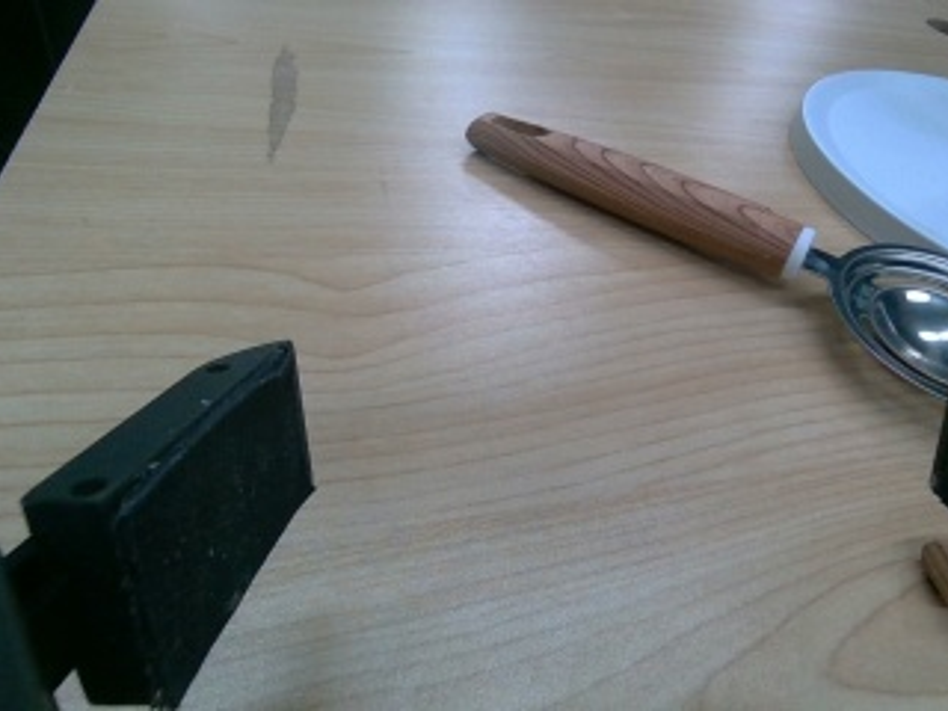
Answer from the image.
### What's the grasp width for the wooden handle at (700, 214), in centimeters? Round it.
Best guess: 2 centimeters.

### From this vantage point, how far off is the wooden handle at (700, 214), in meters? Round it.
It's roughly 0.20 meters from the lens.

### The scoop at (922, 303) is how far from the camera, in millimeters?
Its depth is about 192 millimeters.

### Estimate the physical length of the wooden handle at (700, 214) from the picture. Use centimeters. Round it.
Probably 12 centimeters.

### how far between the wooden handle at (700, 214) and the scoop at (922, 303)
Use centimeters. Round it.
That's roughly 7 centimeters.

